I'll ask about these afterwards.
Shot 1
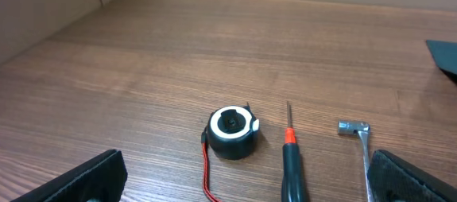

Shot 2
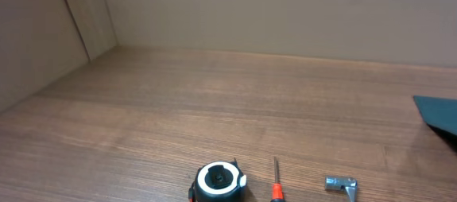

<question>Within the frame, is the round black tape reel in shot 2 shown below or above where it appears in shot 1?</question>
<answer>below</answer>
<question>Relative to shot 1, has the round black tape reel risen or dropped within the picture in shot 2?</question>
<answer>dropped</answer>
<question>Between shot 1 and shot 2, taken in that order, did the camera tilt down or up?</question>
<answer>up</answer>
